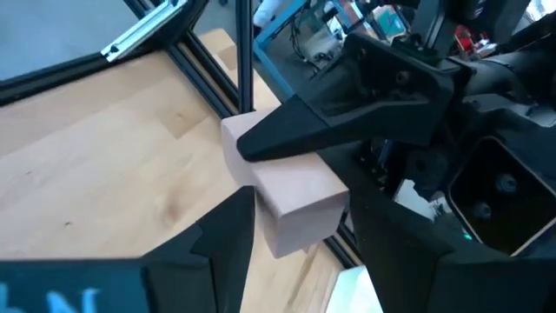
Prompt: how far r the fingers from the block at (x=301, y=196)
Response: It measures 0.6 cm.

